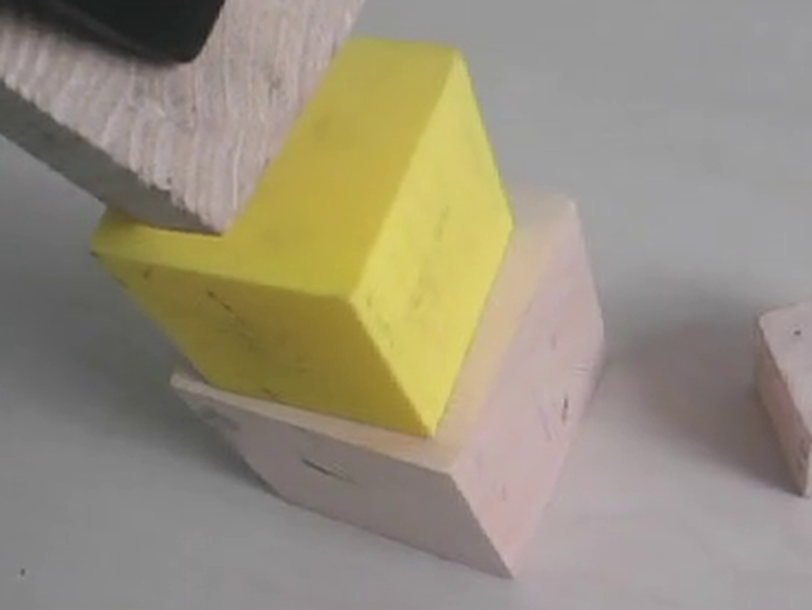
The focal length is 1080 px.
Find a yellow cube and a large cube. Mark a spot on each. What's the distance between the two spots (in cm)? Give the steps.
Yellow cube: at (334, 306), depth: about 19.8 cm
Large cube: at (170, 143), depth: about 17.6 cm
Gap across the image: about 3.4 cm
Depth gap = 19.8 - 17.6 = 2.2 cm
Distance = sqrt(gap across the image^2 + depth gap^2) = sqrt(3.4^2 + 2.2^2) = 4.0 cm
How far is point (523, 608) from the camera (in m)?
0.306
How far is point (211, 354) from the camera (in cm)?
24.4
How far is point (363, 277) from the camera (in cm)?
19.6
